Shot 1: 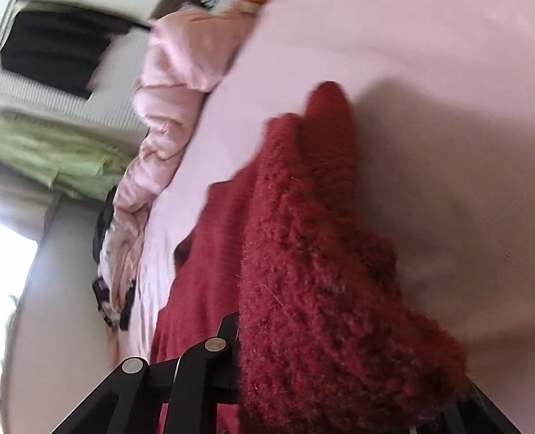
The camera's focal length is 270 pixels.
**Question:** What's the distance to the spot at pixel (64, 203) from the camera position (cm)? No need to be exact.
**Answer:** 149

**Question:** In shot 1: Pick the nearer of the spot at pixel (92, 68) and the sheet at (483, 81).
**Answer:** sheet at (483, 81)

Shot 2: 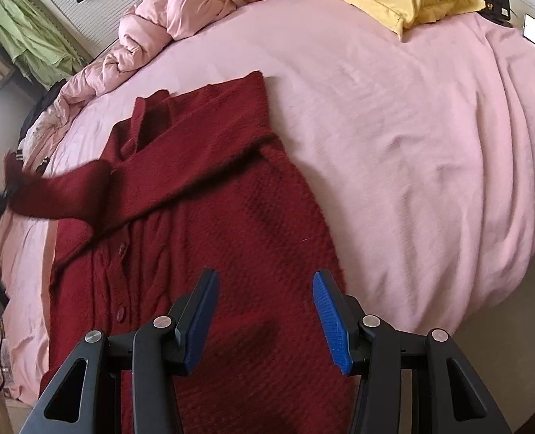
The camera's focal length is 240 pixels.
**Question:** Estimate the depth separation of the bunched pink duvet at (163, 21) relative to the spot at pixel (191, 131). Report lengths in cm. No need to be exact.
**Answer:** 25

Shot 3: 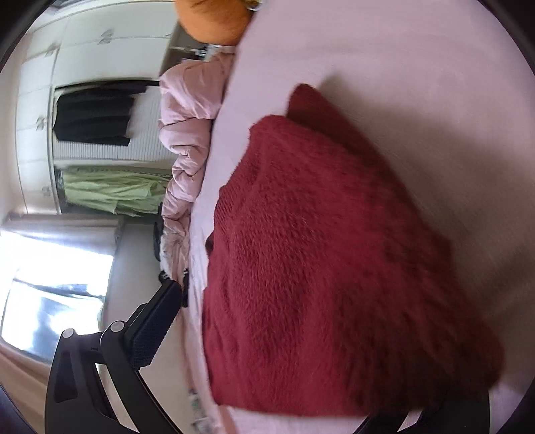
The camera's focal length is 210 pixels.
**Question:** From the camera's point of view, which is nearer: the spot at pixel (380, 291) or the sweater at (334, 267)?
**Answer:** spot at pixel (380, 291)

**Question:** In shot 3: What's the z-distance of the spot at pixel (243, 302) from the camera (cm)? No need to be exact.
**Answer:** 17

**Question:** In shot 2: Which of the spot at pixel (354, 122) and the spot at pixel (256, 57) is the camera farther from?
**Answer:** spot at pixel (256, 57)

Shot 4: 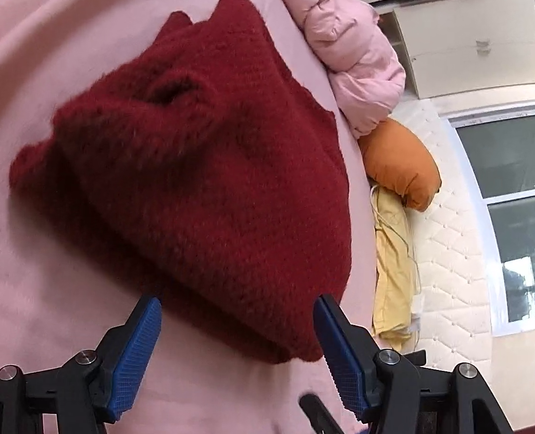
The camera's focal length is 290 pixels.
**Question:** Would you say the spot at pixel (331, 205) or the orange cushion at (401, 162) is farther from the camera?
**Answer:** orange cushion at (401, 162)

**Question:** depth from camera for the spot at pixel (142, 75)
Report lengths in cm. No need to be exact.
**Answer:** 12

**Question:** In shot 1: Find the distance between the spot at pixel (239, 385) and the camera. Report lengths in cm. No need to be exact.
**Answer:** 6

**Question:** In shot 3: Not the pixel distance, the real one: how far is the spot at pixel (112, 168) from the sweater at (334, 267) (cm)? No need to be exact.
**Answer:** 178

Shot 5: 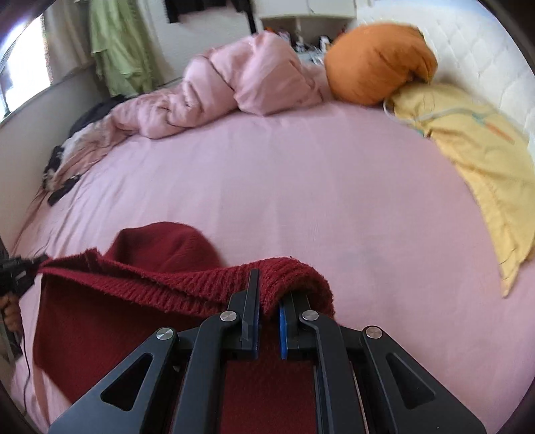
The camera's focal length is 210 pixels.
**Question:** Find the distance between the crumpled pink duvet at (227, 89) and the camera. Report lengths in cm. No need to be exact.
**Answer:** 49

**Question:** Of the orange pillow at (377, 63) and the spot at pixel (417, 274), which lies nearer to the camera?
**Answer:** spot at pixel (417, 274)

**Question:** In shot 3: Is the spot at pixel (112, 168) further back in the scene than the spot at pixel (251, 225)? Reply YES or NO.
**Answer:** YES

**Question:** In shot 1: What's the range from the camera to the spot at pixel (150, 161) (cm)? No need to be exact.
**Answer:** 75

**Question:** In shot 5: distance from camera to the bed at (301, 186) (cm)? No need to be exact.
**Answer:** 30

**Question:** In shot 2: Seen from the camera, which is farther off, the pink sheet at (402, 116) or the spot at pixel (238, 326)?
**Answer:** pink sheet at (402, 116)

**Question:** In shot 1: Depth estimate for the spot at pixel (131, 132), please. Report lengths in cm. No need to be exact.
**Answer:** 144

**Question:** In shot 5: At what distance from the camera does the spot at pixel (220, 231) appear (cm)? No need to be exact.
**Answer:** 28

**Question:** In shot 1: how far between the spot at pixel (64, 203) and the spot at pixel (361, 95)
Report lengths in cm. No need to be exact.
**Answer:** 197

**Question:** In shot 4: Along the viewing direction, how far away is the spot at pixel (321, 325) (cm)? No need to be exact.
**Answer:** 11

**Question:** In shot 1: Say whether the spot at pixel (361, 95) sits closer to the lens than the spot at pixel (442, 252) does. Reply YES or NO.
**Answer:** NO

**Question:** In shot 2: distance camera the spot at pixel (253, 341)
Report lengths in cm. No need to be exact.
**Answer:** 18

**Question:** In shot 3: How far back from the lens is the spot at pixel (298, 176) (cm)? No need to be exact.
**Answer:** 12

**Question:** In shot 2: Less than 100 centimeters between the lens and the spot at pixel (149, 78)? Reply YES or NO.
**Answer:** YES

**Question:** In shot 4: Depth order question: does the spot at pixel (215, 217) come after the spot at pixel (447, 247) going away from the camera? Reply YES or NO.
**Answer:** NO

